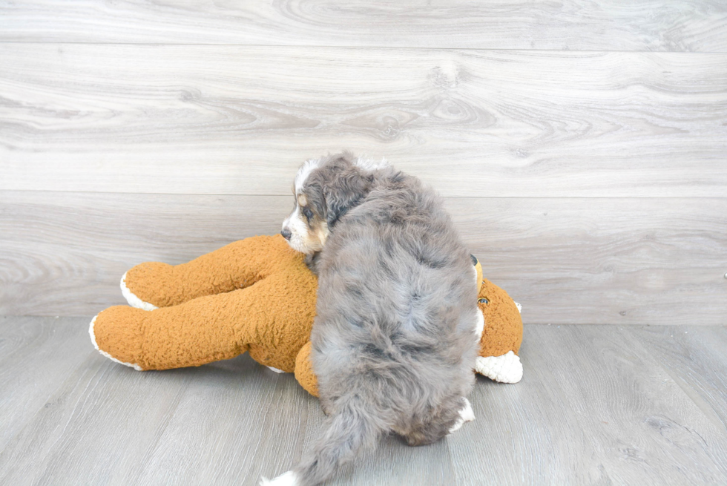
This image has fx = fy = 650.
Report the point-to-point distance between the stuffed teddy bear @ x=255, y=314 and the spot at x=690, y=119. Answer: approx. 28.8 in
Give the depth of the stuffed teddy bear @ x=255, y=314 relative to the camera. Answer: approx. 34.2 in
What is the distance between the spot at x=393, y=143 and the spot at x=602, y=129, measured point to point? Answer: approx. 12.9 in
